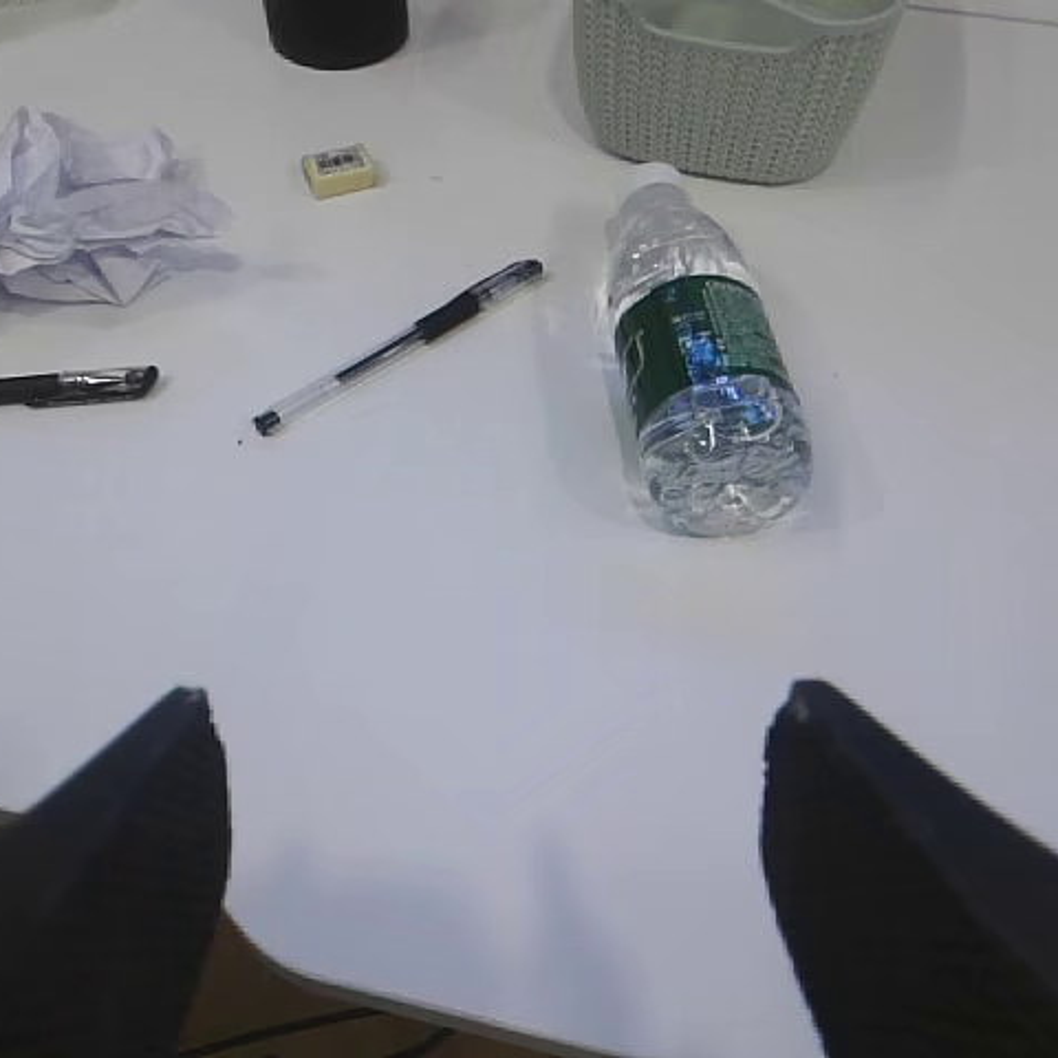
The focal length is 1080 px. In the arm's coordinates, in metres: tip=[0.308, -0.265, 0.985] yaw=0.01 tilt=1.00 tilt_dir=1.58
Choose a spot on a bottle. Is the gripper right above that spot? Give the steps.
Bottle: pixel (724, 439)
Where the gripper would land: (479, 997)
Gap right in the picture ~ 0.082 m
Gap up in the picture ~ 0.161 m
Picture right, in the arm's axes = (cos(yaw), sin(yaw)) = (cos(0.01), sin(0.01)) = (1.000, 0.010)
Picture up, in the arm's axes = (-sin(yaw), cos(yaw)) = (-0.010, 1.000)
Move = gap right * picture right + gap up * picture up = 0.082 * (1.000, 0.010) + 0.161 * (-0.010, 1.000) = (0.080, 0.162) m
Goal = tip + move = (0.308, -0.265) + (0.080, 0.162) = (0.388, -0.103) m
Distance to move = sqrt(0.080**2 + 0.162**2) = 0.181 m
Lined up (within 0.02 m)? 0.181 >= 0.02, so no
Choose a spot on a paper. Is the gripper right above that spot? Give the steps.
Paper: pixel (71, 214)
Where the gripper would land: (479, 997)
Gap right in the picture ~ -0.157 m
Gap up in the picture ~ 0.277 m
Picture right, in the arm's axes = (cos(yaw), sin(yaw)) = (cos(0.01), sin(0.01)) = (1.000, 0.010)
Picture up, in the arm's axes = (-sin(yaw), cos(yaw)) = (-0.010, 1.000)
Move = gap right * picture right + gap up * picture up = -0.157 * (1.000, 0.010) + 0.277 * (-0.010, 1.000) = (-0.160, 0.275) m
Goal = tip + move = (0.308, -0.265) + (-0.160, 0.275) = (0.148, 0.010) m
Distance to move = sqrt((-0.160)**2 + 0.275**2) = 0.318 m
Lined up (within 0.02 m)? 0.318 >= 0.02, so no
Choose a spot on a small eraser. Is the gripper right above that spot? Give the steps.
Small eraser: pixel (342, 170)
Where the gripper would land: (479, 997)
Gap right in the picture ~ -0.063 m
Gap up in the picture ~ 0.366 m
Picture right, in the arm's axes = (cos(yaw), sin(yaw)) = (cos(0.01), sin(0.01)) = (1.000, 0.010)
Picture up, in the arm's axes = (-sin(yaw), cos(yaw)) = (-0.010, 1.000)
Move = gap right * picture right + gap up * picture up = -0.063 * (1.000, 0.010) + 0.366 * (-0.010, 1.000) = (-0.067, 0.365) m
Goal = tip + move = (0.308, -0.265) + (-0.067, 0.365) = (0.241, 0.100) m
Distance to move = sqrt((-0.067)**2 + 0.365**2) = 0.371 m
Lined up (within 0.02 m)? 0.371 >= 0.02, so no
